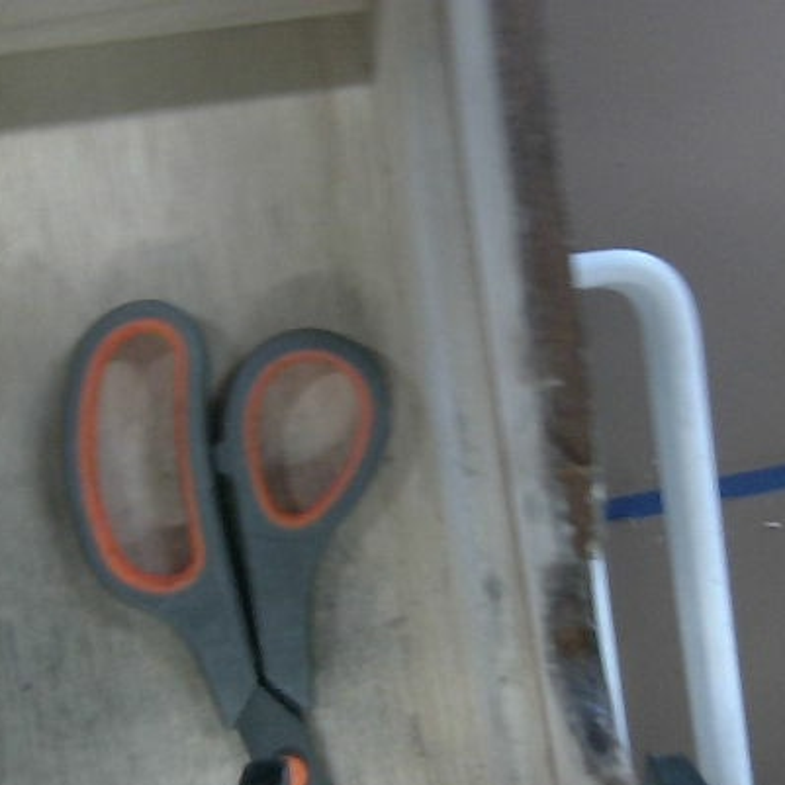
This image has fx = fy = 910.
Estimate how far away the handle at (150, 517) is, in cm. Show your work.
Actual size ≈ 3.4 cm
Edges: (78, 529), (216, 507)
Apparent size = √((216 − 78)² + (529 − 507)²) = 140 px
Depth = focal length × actual size ÷ apparent size = 910 × 3.4 ÷ 140 = 22.1 cm
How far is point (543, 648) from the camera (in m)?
0.190
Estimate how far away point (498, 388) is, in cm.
18.2
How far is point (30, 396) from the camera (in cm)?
21.7
